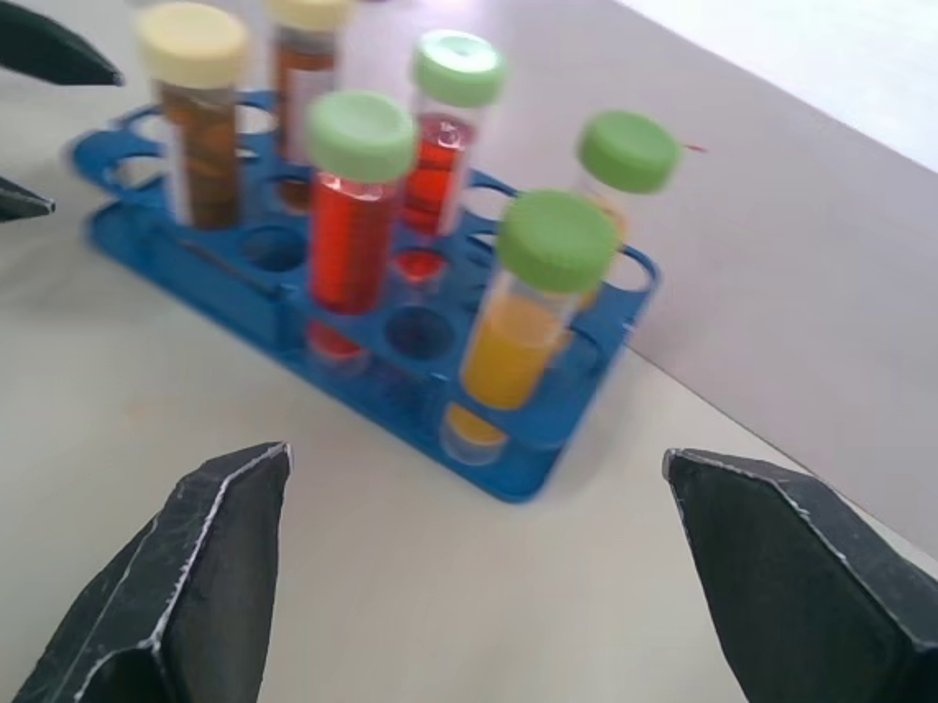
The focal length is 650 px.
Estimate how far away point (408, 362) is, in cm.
24.7
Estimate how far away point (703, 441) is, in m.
0.308
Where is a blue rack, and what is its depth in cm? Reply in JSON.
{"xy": [243, 275], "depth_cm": 26.1}
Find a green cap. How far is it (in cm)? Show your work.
Position in the image: (360, 132)
Opposite edges: (308, 137), (416, 137)
Apparent size = 416 - 308 = 108 px
Physical size: about 3.3 cm
Depth = focal length * physical size / apparent size = 650 * 3.3 / 108 = 19.9 cm
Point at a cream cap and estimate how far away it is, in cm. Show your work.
Position in the image: (193, 41)
Opposite edges: (140, 45), (248, 45)
Apparent size = 248 - 140 = 108 px
Physical size: about 3.4 cm
Depth = focal length * physical size / apparent size = 650 * 3.4 / 108 = 20.5 cm
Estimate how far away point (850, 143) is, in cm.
55.1
